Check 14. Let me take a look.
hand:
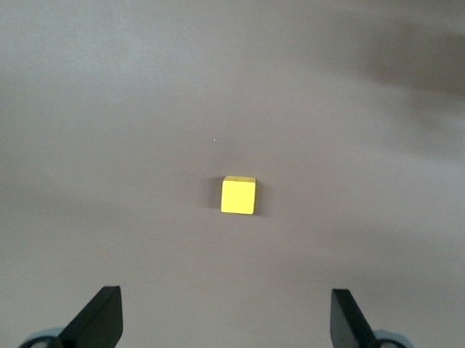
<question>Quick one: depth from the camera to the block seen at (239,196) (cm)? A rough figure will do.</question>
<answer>54 cm</answer>
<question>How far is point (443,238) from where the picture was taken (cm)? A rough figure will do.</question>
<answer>58 cm</answer>
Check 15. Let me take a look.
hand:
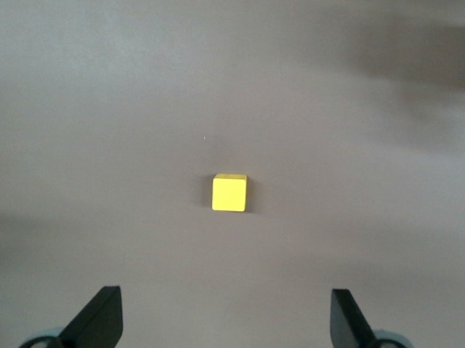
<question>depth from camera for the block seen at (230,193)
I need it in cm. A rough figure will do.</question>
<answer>54 cm</answer>
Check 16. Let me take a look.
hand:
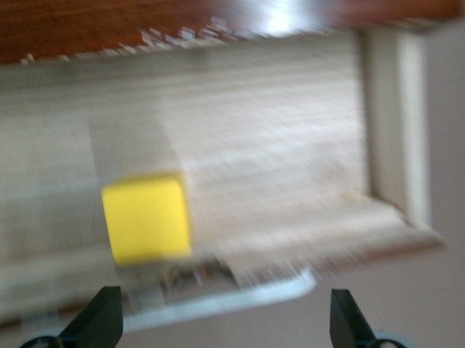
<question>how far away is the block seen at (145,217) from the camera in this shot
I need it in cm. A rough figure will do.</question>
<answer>22 cm</answer>
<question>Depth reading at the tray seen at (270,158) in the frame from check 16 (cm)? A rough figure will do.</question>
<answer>28 cm</answer>
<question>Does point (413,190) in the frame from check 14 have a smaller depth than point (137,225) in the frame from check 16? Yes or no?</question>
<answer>No</answer>
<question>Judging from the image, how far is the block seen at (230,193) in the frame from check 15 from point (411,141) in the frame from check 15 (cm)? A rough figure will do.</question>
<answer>30 cm</answer>
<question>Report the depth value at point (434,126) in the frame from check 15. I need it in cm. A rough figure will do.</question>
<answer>55 cm</answer>
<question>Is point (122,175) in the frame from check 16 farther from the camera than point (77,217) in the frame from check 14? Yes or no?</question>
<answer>No</answer>
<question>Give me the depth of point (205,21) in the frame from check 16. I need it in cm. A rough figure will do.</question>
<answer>18 cm</answer>
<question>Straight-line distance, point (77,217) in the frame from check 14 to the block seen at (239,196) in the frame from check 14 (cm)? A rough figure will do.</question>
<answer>29 cm</answer>
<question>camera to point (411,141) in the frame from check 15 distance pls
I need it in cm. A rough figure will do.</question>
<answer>56 cm</answer>
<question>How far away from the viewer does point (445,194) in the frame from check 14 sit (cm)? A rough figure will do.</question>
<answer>57 cm</answer>
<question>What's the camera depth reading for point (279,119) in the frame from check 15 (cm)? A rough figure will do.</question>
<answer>57 cm</answer>
